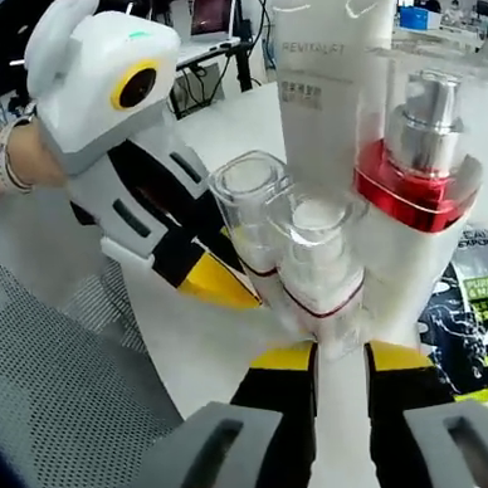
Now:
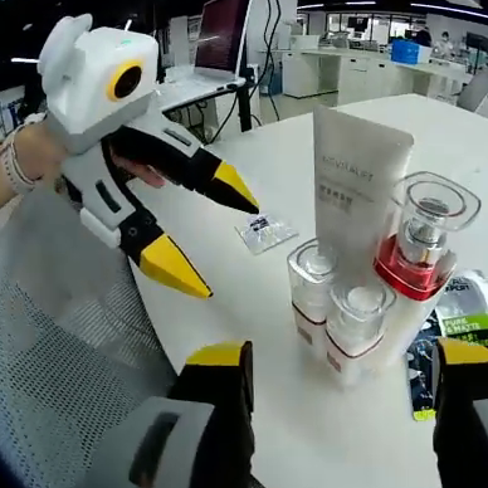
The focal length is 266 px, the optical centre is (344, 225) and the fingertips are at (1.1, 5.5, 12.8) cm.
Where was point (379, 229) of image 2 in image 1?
[357, 121]
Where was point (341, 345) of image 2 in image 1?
[304, 300]
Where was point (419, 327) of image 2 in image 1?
[433, 284]
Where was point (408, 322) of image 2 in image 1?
[417, 270]
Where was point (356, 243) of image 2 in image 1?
[330, 149]
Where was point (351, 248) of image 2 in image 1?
[324, 158]
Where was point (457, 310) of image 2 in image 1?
[481, 268]
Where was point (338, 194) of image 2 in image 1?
[305, 87]
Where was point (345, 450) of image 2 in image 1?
[337, 443]
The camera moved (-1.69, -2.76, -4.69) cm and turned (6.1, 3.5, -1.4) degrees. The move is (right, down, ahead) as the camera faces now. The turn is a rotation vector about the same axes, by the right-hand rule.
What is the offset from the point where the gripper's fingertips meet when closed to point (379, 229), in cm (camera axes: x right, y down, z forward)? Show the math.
Match in image 1: (357, 121)
Lens distortion: small
With the camera's turn undone = (357, 121) rotated by (-6.1, -3.5, 1.4) degrees = (343, 153)
Shift in y = 153 - 229 = -76 px
Pixels from centre = 153 - 225 = -72 px
Depth = (focal length * move down - pixels from centre * move ahead) / shift = (266 * (-2.76) - (-72) * (-4.69)) / (-76) = (-734.16 - 337.68) / (-76) = -1071.84 / (-76) = 14.1 cm
Right of the camera = (x - centre x) * depth / focal length = (379 - 344) * 14.1 / 266 = 1.9 cm
Down from the camera = (y - centre y) * depth / focal length = (229 - 225) * 14.1 / 266 = 0.2 cm
From the fingertips = (right, down, depth) - fingertips = (1.9, 0.2, 14.1) - (1.1, 5.5, 12.8) = (0.8, -5.3, 1.3) cm
Would closing now pinch that exact spot? no
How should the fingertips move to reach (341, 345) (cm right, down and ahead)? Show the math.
Match in image 1: (304, 300)
Lens distortion: small
With the camera's turn undone = (304, 300) rotated by (-6.1, -3.5, 1.4) degrees = (283, 331)
Shift in x = 283 - 341 = -58 px
Pixels from centre = 283 - 344 = -61 px
Depth = (focal length * move right - pixels from centre * move ahead) / shift = (266 * (-1.69) - (-61) * (-4.69)) / (-58) = (-449.54 - 286.09) / (-58) = -735.63 / (-58) = 12.7 cm
Right of the camera: about -0.1 cm
Down from the camera: about 6.2 cm
From the fingertips = (right, down, depth) - fingertips = (-0.1, 6.2, 12.7) - (1.1, 5.5, 12.8) = (-1.2, 0.7, -0.1) cm
Would closing now pinch that exact spot? yes
